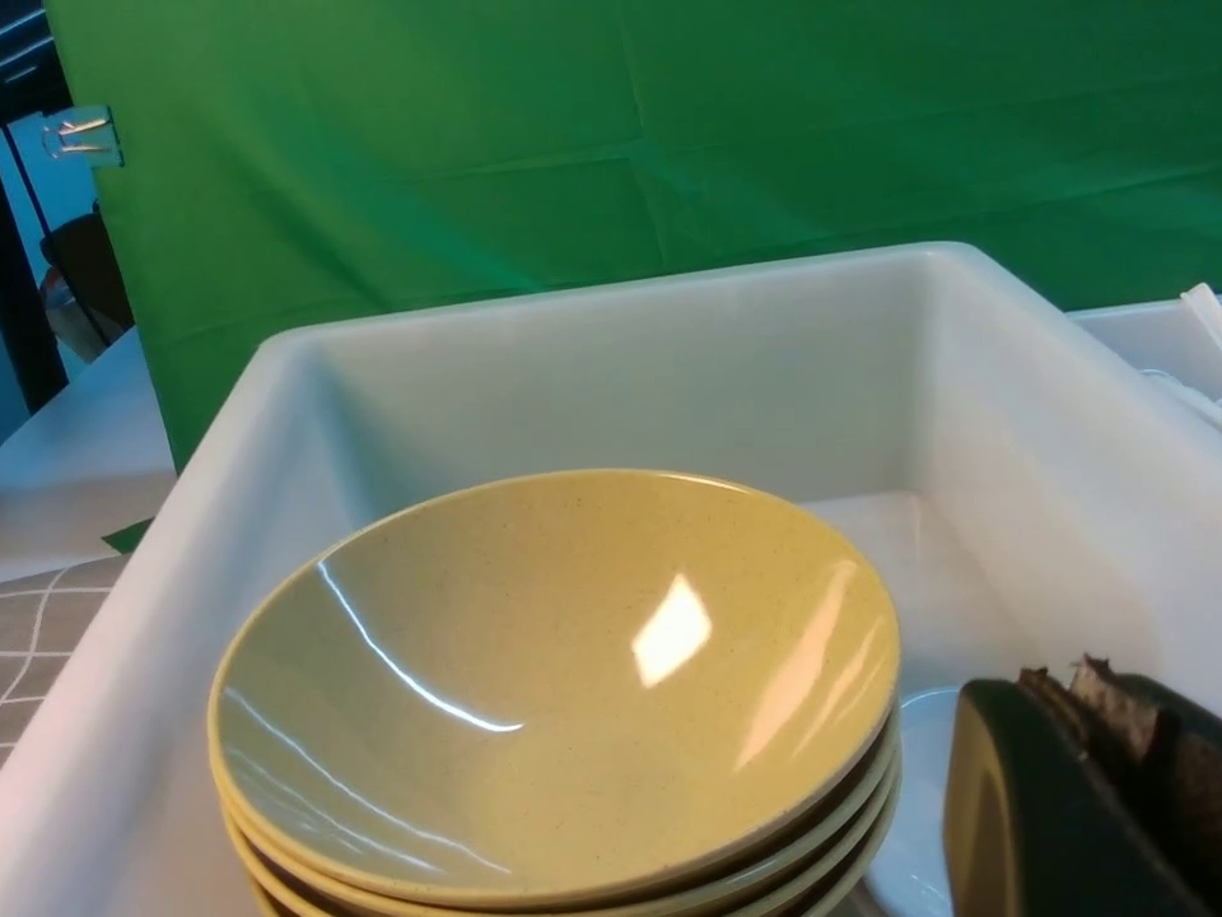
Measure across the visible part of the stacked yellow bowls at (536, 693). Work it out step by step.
Actual size ≈ 19.8 cm
Edge pixels: (211, 693), (895, 693)
Size in the image = 895 - 211 = 684 px
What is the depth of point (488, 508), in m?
0.434
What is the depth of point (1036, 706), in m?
0.106
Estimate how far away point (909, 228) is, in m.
0.676
